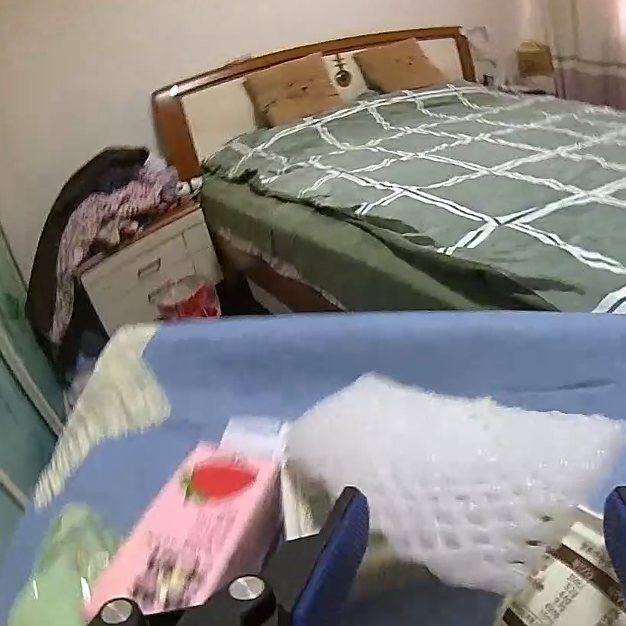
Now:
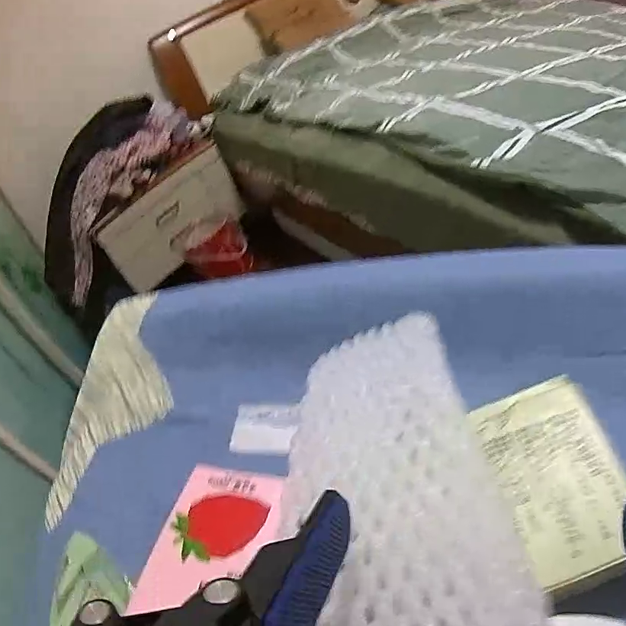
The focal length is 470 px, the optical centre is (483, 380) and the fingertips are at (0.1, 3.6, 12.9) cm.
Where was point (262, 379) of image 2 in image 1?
[253, 398]
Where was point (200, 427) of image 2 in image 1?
[194, 433]
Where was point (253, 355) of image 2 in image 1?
[247, 379]
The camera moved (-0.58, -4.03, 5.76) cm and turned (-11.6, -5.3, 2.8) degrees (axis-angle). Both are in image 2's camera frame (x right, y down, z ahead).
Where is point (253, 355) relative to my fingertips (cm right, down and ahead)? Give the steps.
Match in image 1: (247, 379)
Lens distortion: too large to triangulate
Depth ≈ 25.3 cm
Right of the camera ≈ -13.6 cm
Down from the camera ≈ -1.5 cm
Offset = (right, down, depth) - fingertips = (-13.6, -1.5, 25.3) - (0.1, 3.6, 12.9) = (-13.7, -5.1, 12.4) cm
If I closed now, would that point be between the fingertips? no
